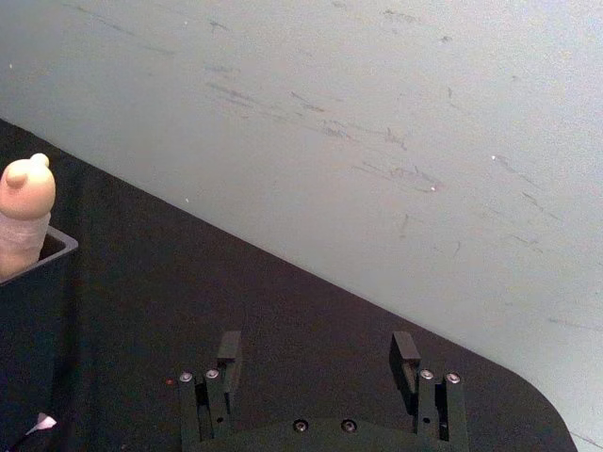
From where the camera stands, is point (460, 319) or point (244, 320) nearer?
point (244, 320)

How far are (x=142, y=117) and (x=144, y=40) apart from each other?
0.285 ft

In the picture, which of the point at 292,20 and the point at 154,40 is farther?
the point at 154,40

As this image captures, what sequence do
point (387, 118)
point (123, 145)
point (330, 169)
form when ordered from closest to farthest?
point (387, 118) → point (330, 169) → point (123, 145)

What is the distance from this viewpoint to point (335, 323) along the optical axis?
0.38 m

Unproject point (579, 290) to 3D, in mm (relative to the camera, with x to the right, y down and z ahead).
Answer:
(291, 67, 381)

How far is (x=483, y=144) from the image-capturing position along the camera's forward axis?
35.6 centimetres

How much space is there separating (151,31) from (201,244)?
0.801 feet

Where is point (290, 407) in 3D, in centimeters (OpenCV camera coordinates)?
(-0.7, 14.2, 29.0)

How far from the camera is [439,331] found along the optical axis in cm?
44.3

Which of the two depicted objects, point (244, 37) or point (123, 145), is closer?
point (244, 37)

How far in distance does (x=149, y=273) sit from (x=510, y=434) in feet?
1.22

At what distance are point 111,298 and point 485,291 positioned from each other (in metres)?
0.38

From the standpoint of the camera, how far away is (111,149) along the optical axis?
1.581ft

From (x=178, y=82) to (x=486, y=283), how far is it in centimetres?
41.3

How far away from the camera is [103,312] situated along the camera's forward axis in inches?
11.87

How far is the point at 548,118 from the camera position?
13.12 inches

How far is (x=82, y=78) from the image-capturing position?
45.8 centimetres

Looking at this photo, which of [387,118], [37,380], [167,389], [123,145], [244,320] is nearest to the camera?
[37,380]

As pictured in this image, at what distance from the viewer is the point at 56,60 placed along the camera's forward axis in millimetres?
459

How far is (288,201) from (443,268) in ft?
0.62

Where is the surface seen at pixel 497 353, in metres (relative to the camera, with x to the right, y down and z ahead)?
(0.233, 0.150, 0.433)

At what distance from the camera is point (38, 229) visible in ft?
0.46
